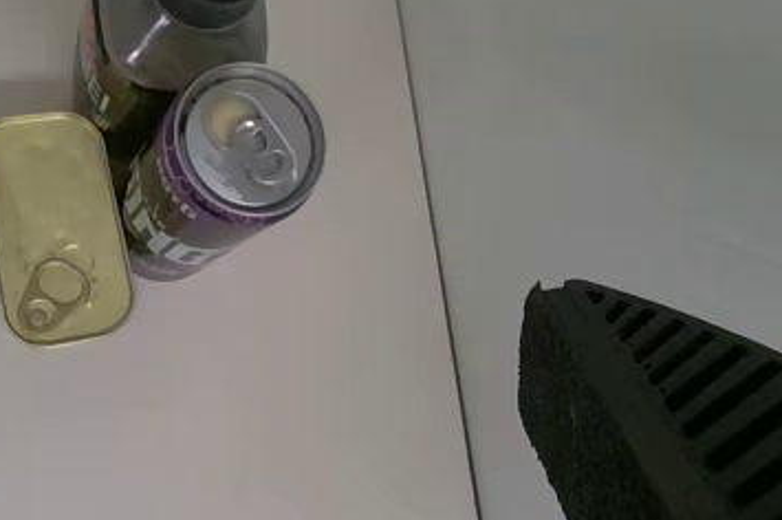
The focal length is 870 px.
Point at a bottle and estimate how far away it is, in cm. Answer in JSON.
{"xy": [172, 12], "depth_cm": 29.7}
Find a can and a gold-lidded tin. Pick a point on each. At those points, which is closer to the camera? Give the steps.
Can: pixel (232, 161), depth ≈ 29.4 cm
Gold-lidded tin: pixel (40, 166), depth ≈ 37.0 cm
Depths: 29.4 < 37.0
Answer: can
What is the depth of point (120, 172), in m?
0.392
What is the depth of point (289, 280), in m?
0.452
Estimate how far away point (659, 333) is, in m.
0.096
